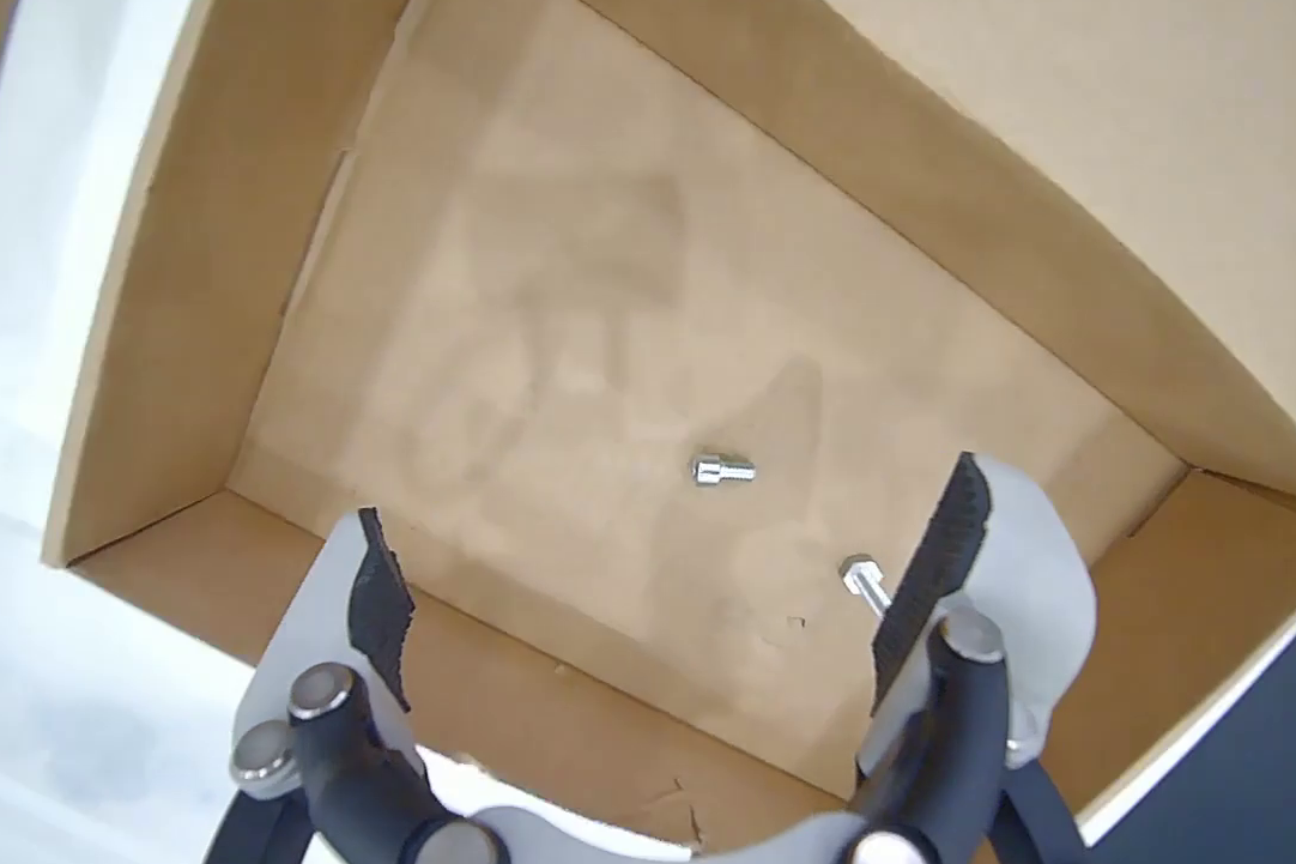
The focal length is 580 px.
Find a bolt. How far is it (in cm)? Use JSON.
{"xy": [710, 467], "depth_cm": 20.7}
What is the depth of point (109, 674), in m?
0.250
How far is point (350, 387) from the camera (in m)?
0.200
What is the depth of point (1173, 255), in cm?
12.5
